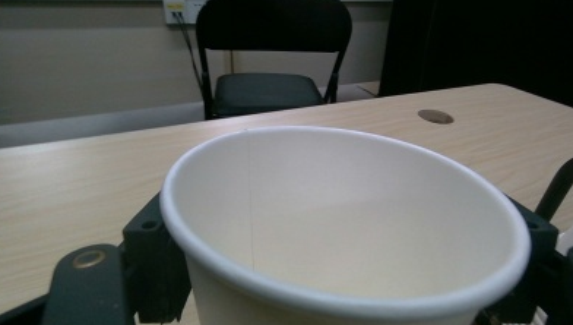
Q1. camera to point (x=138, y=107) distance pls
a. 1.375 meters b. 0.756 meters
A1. a

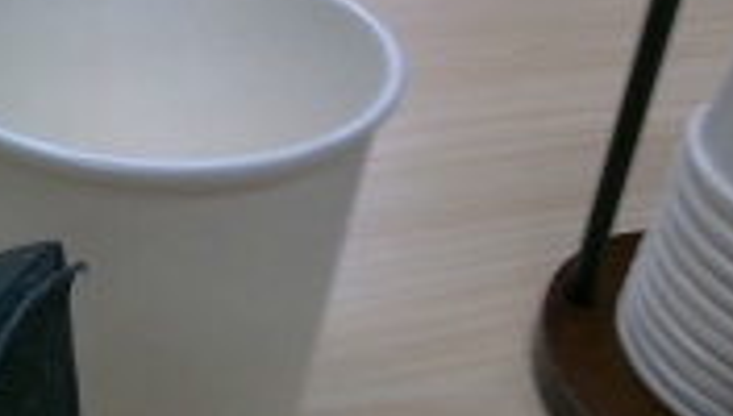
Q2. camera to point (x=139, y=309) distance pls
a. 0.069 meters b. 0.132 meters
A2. b

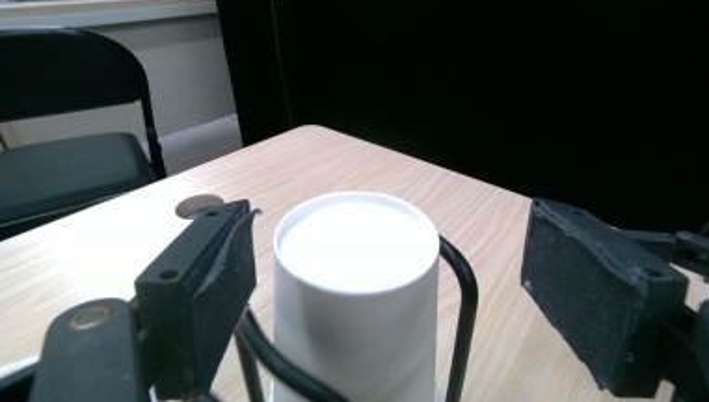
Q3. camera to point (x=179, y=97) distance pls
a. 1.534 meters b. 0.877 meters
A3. a

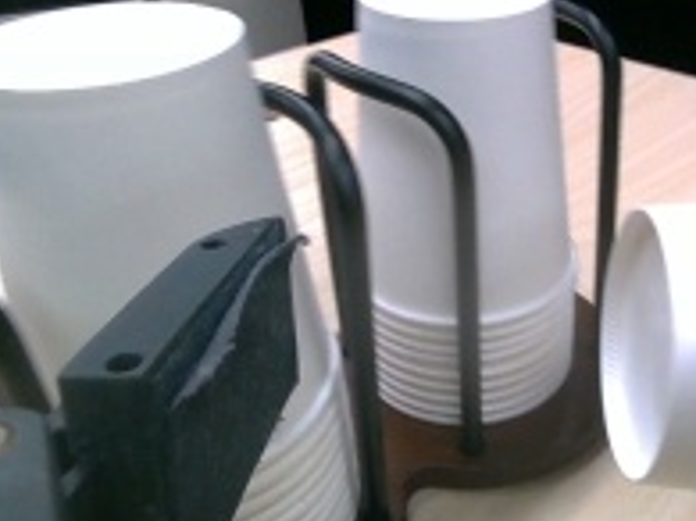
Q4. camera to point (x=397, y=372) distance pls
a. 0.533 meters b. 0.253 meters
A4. b

